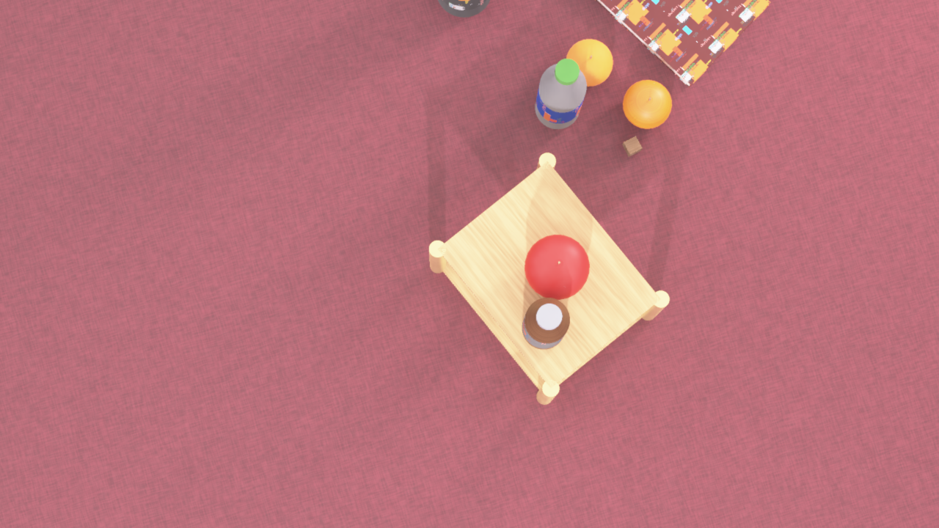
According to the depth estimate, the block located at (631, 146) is 9 ft from the camera.
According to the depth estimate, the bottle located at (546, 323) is 8 ft from the camera.
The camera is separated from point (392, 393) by 9 ft.
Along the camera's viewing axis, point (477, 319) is 9 ft out.
